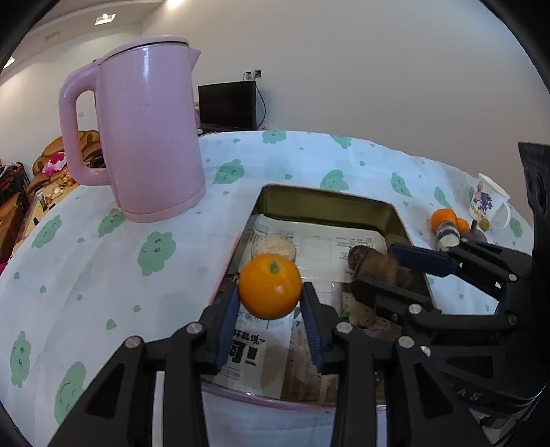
If the gripper picked up the pink kettle, would it bring it closer to the camera or farther from the camera to place it at the orange seen at (270, 281)?
Answer:
closer
To get the pink kettle to the horizontal middle of the wrist-camera image, which way does it need to be moved sideways?
Answer:
right
Down or up: in the picture, where is the pink kettle compared with the orange seen at (270, 281)?
Answer:
up
